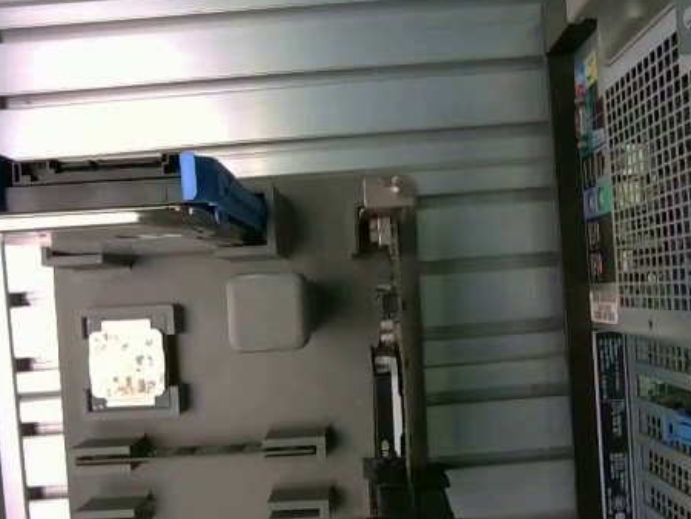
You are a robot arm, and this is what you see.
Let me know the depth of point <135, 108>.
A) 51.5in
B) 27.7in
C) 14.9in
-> C)
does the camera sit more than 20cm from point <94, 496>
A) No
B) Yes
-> B)
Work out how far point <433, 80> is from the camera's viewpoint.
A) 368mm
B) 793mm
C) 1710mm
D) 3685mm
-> A)
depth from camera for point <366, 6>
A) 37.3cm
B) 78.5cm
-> A)
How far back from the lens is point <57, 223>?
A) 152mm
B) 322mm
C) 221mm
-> C)
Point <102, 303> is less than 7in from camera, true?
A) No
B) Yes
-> A)
